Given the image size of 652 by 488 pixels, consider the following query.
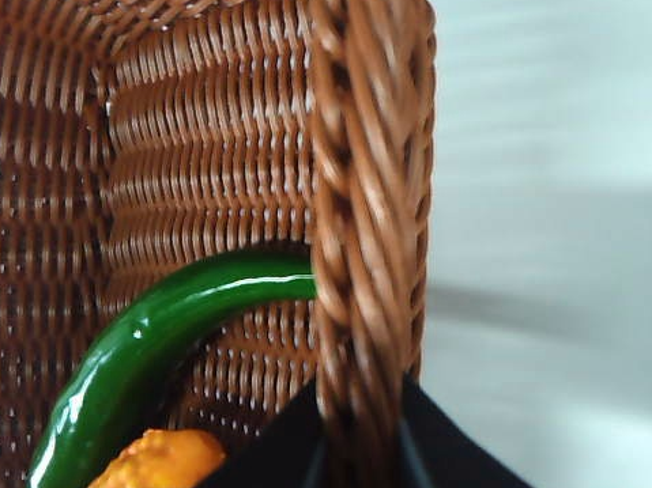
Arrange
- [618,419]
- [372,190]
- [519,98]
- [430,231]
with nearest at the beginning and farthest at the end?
[372,190] < [618,419] < [519,98] < [430,231]

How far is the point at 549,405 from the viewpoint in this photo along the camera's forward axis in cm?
19.7

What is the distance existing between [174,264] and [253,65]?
0.07 meters

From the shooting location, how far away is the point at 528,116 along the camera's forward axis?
0.21m

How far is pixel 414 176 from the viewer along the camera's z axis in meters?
0.11

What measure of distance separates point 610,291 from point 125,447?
0.16 m

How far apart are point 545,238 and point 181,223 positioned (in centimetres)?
12.6

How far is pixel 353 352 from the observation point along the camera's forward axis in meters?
0.10

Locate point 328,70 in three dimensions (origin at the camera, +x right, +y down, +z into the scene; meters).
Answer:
(0.001, -0.029, 0.105)

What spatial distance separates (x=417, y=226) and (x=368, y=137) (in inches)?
0.80

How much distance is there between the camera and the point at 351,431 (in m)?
0.10

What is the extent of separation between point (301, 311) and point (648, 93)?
0.13m

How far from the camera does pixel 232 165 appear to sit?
210 millimetres

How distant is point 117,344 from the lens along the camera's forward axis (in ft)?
0.63

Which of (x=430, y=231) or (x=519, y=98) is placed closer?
(x=519, y=98)

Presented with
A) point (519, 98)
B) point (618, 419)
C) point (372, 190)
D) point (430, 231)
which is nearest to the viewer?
point (372, 190)

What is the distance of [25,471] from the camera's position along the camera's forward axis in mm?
232

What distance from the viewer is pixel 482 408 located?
8.31 inches

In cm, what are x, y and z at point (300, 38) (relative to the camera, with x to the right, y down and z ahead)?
(-0.8, -6.5, 19.8)

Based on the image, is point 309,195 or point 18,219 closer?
point 309,195

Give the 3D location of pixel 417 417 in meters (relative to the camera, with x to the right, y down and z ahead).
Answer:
(0.015, 0.029, 0.101)

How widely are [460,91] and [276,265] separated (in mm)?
100

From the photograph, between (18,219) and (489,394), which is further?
(18,219)
